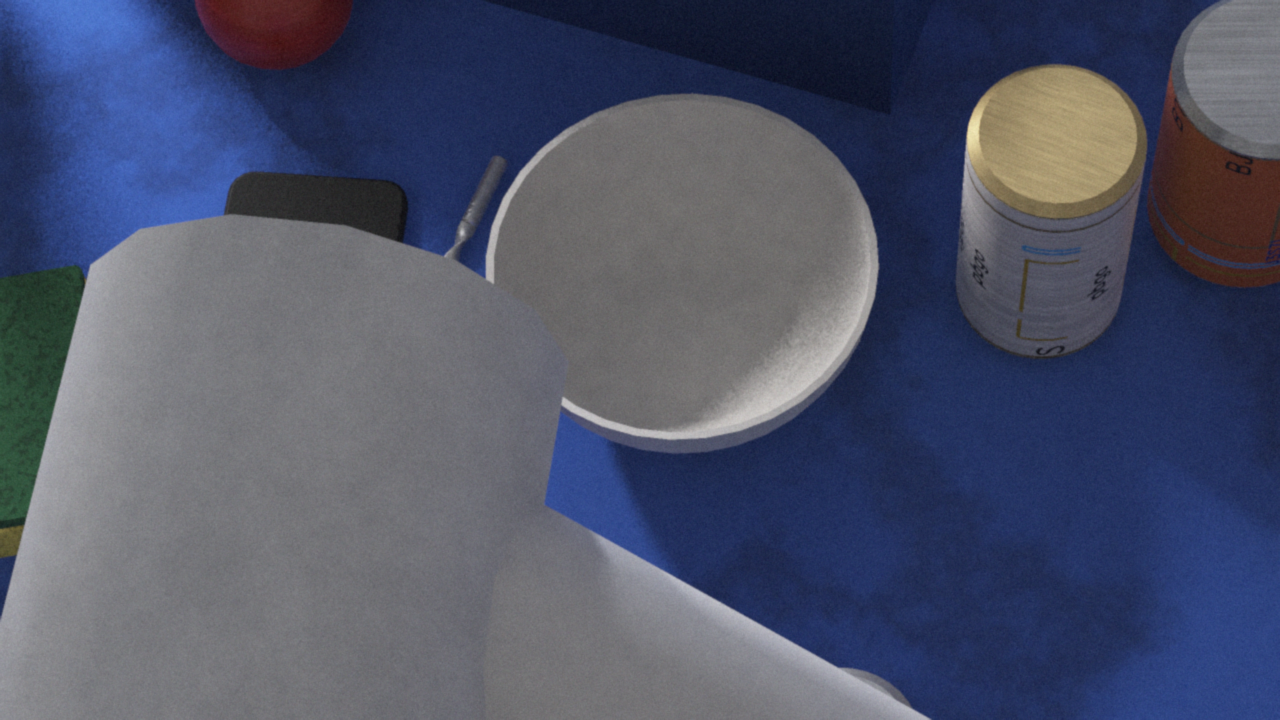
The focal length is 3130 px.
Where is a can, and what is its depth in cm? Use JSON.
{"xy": [1048, 209], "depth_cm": 113.9}
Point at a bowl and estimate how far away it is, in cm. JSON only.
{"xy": [689, 268], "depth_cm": 126.8}
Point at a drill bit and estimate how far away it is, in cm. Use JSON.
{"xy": [478, 204], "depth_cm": 128.3}
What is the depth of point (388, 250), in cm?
63.4
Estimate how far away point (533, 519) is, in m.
0.651
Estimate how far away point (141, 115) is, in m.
1.319
